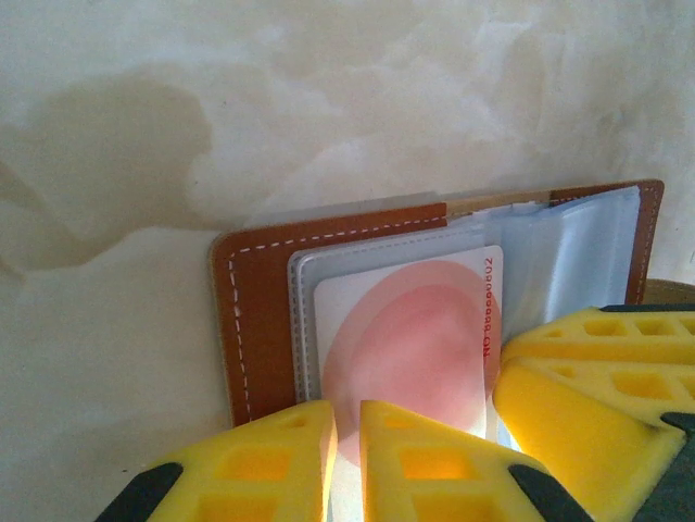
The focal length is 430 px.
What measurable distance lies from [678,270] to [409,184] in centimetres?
19.2

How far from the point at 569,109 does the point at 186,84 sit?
115 mm

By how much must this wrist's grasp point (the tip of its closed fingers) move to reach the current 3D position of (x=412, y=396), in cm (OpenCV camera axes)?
(1.7, -0.2, 0.9)

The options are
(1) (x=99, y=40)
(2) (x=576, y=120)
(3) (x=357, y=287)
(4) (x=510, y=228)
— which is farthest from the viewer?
(2) (x=576, y=120)

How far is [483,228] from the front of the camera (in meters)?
0.11

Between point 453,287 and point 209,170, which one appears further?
point 453,287

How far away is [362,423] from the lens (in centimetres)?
8.4

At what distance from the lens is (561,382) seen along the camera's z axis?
97mm

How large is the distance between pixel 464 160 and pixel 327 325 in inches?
2.22

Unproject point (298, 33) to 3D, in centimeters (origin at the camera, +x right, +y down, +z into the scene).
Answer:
(-0.8, -4.3, 7.8)

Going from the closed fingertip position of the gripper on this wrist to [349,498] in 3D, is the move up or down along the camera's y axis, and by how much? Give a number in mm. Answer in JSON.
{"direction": "down", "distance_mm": 23}

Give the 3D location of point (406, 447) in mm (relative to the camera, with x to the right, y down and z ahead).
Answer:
(11, 30, 70)

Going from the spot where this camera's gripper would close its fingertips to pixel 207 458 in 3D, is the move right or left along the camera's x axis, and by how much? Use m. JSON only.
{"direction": "left", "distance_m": 0.021}

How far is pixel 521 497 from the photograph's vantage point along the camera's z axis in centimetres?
5.6

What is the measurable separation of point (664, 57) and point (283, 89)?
0.515 feet

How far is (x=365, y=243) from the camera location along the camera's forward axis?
0.09 metres

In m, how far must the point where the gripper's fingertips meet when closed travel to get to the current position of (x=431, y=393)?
0.03

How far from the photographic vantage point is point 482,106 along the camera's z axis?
109mm

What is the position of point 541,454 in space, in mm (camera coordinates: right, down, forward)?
(48, 45, 102)

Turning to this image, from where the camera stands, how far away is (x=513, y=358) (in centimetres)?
11.4

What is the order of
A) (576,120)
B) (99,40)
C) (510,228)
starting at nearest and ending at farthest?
(99,40)
(510,228)
(576,120)

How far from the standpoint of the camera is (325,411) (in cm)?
8.4

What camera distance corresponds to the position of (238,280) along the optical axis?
80 mm

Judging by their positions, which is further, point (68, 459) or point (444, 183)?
point (444, 183)

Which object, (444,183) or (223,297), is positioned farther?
(444,183)

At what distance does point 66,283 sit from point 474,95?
0.321 ft
